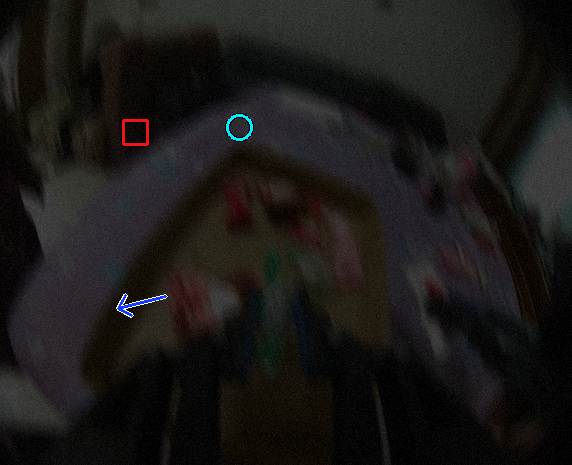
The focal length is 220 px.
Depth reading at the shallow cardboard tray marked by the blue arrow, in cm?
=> About 12.4 centimeters from the camera.
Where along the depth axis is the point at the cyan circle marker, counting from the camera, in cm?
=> Somewhere near 35.8 centimeters.
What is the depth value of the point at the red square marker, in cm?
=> 103.8 centimeters or so.
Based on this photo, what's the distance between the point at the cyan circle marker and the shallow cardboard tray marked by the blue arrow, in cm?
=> Somewhere around 34.2 centimeters.
